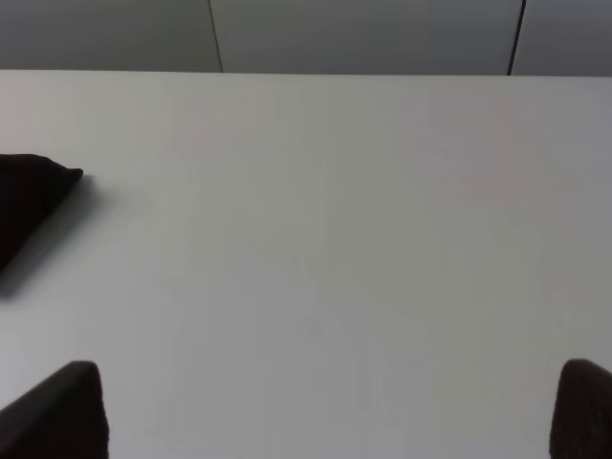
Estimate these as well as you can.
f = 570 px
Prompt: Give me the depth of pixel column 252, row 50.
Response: The range from the camera to pixel column 252, row 50 is 78.0 cm.

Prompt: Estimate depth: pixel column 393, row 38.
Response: Pixel column 393, row 38 appears at a camera distance of 73.7 cm.

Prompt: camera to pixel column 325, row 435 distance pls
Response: Pixel column 325, row 435 appears at a camera distance of 37.6 cm.

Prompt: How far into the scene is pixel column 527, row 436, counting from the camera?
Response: The camera is separated from pixel column 527, row 436 by 36.6 cm.

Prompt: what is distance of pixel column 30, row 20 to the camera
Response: Pixel column 30, row 20 has a depth from the camera of 80.5 cm.

